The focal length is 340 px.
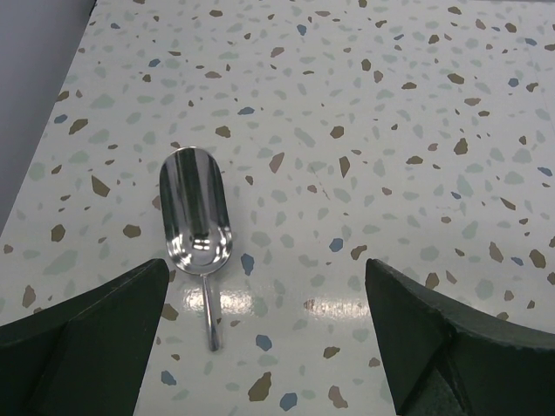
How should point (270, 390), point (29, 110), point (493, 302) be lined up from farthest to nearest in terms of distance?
1. point (29, 110)
2. point (493, 302)
3. point (270, 390)

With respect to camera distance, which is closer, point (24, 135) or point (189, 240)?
point (189, 240)

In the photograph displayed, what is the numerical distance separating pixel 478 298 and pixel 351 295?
119mm

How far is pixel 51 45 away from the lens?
17.45 inches

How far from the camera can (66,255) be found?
1.105 feet

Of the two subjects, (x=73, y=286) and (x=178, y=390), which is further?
(x=73, y=286)

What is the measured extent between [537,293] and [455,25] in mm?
360

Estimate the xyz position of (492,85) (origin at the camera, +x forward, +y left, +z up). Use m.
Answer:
(0.413, -0.267, 0.153)

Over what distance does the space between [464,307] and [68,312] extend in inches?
4.11

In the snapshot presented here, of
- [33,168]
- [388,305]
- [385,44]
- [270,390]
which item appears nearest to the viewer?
[388,305]

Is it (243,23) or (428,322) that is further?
(243,23)

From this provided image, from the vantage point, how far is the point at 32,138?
39.7cm

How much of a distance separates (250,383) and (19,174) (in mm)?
335

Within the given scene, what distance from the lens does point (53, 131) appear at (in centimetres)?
39.8

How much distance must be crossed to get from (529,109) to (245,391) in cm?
44.1

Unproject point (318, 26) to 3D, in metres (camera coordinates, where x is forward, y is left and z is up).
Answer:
(0.461, -0.057, 0.247)

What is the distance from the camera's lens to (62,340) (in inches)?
3.00

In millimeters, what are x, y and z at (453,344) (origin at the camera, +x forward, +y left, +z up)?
(74, -39, -30)

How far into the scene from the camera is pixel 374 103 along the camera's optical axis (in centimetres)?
40.5

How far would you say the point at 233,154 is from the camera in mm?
380

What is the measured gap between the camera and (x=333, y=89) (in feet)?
1.360

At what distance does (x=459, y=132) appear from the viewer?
38.5cm

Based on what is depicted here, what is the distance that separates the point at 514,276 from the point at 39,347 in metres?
0.373
